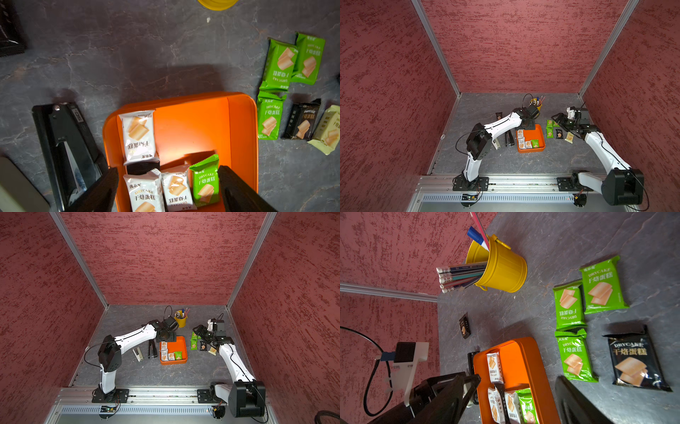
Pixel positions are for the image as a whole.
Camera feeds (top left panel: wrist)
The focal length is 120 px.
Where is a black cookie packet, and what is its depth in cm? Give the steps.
Position in the image: (143, 167)
Opposite edges: (127, 170), (159, 164)
Apparent size = √((159 - 127)² + (170 - 164)²) = 33 px
True size ≈ 5.0 cm
Distance = focal length × true size / apparent size = 120 × 5.0 / 33 = 18.2 cm
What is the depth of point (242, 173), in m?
0.192
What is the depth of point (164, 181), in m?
0.187
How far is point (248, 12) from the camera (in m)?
0.191
